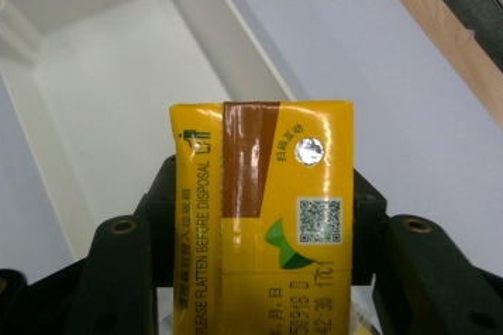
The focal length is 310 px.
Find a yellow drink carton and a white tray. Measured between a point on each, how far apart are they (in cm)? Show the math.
Yellow drink carton: at (264, 209), depth ≈ 7.3 cm
White tray: at (76, 87), depth ≈ 31.3 cm
Difference across the image ≈ 19.2 cm
Depth difference = 31.3 − 7.3 = 24.0 cm
Distance = √(difference across the image² + depth difference²) = √(19.2² + 24.0²) = 30.7 cm
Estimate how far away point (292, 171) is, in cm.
7.3
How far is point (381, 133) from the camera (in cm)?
31.4
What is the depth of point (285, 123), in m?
0.074
